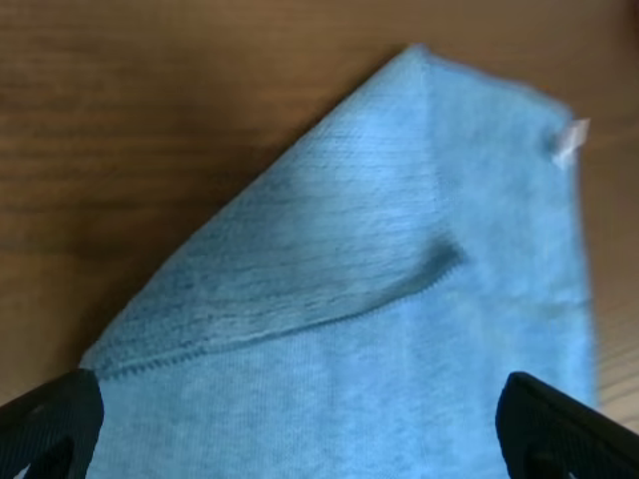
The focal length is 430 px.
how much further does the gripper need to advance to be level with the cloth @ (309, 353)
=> 9.5 centimetres
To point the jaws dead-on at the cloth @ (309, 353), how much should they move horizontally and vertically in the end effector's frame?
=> right: 0.7 centimetres, down: 7.0 centimetres
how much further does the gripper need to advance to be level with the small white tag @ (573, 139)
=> 23.5 centimetres
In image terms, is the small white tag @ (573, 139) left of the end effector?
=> nope
